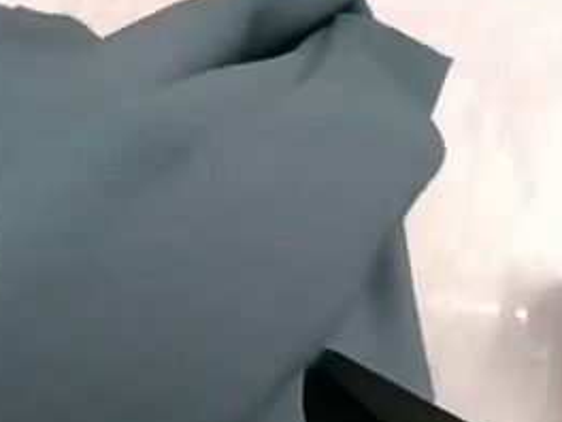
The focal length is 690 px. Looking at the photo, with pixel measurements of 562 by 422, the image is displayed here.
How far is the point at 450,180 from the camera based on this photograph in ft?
1.22

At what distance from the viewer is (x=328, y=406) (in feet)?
0.31

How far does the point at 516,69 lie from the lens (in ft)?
1.28

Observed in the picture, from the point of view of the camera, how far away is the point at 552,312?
0.37 metres

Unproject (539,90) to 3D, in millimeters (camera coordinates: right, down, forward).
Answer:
(130, -61, 393)

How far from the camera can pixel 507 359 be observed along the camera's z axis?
1.190 feet

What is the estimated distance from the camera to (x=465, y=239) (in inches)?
14.50

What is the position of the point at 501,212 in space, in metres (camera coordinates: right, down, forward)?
(0.108, 0.002, 0.376)

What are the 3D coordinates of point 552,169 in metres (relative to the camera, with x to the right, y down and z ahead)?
(0.135, -0.020, 0.387)

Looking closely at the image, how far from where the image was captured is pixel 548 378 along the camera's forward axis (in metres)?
0.37

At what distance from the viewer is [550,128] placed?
0.39 meters

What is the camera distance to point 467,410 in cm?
35.3
